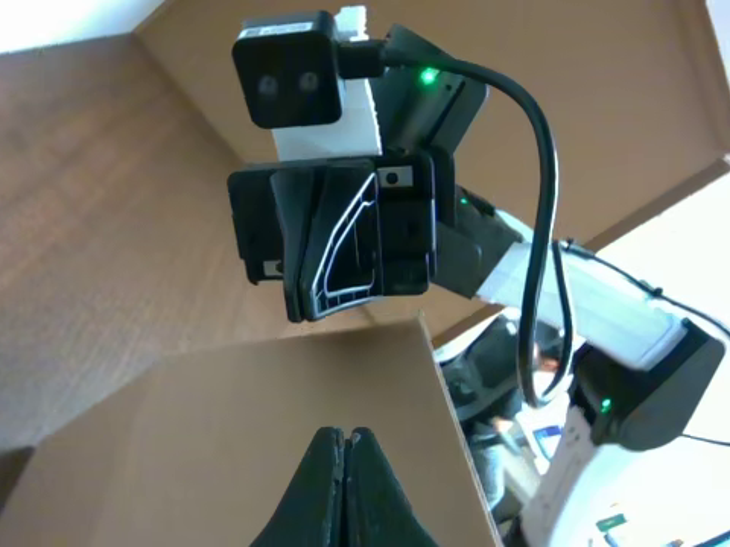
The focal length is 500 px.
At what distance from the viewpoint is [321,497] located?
0.215ft

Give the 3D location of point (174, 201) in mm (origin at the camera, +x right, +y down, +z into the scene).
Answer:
(-223, -84, 571)

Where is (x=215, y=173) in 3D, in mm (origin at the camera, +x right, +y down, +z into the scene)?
(-222, -147, 725)

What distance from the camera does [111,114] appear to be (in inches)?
21.92

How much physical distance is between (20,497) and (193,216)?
0.401 metres

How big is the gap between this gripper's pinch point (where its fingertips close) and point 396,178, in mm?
167

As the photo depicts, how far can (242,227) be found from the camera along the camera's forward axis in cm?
24.8

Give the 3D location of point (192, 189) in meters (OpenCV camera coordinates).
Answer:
(-0.222, -0.108, 0.629)

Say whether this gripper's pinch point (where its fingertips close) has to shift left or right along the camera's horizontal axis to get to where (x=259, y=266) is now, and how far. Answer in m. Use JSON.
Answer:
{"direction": "left", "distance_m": 0.053}

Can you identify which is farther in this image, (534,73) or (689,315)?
(534,73)

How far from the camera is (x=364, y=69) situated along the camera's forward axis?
21.4 centimetres

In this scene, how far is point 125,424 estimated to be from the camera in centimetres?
23.3

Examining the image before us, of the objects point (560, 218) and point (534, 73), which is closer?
point (534, 73)

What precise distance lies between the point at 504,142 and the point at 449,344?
44.7cm

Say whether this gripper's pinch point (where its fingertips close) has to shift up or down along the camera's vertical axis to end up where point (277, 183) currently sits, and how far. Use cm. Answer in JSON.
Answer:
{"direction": "up", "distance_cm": 7.4}

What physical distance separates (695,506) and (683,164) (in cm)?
349.7

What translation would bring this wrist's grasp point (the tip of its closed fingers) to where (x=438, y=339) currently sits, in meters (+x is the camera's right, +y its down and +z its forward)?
(0.163, 0.110, 0.983)

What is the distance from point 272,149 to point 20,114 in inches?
18.83

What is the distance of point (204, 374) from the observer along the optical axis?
0.235 m

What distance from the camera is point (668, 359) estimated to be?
399 mm

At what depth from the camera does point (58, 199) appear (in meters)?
0.401

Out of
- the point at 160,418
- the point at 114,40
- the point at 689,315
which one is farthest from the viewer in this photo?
the point at 114,40

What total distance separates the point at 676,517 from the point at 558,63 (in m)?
3.838

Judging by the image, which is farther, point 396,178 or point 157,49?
point 157,49

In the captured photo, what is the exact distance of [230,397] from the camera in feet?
0.694

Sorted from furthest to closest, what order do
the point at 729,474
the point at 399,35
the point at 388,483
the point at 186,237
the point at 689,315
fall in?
1. the point at 729,474
2. the point at 186,237
3. the point at 689,315
4. the point at 399,35
5. the point at 388,483

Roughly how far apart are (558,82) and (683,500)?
3692mm
